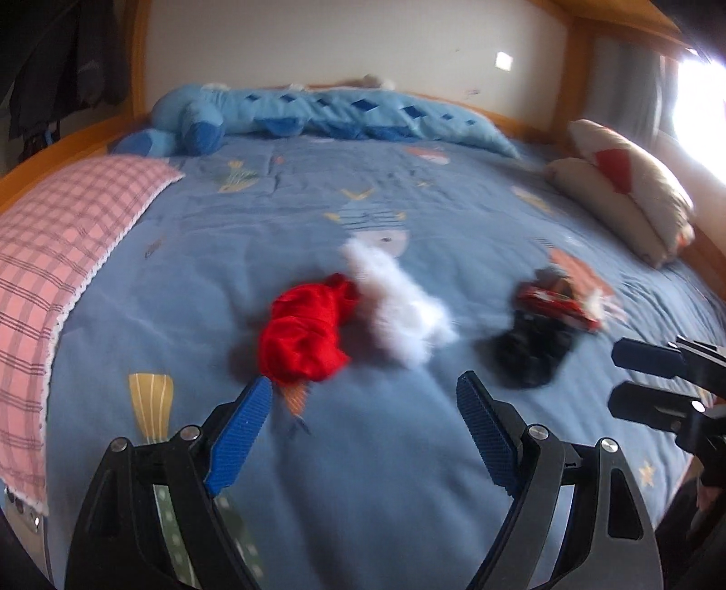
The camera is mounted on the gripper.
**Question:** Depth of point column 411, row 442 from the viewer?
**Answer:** 16.4 centimeters

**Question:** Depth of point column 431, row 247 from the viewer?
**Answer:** 34.0 centimeters

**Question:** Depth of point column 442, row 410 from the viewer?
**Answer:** 18.3 centimeters

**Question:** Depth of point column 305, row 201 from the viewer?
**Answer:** 42.1 centimeters

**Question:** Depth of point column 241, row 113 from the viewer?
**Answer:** 66.4 centimeters

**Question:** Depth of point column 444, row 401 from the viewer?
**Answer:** 18.8 centimeters

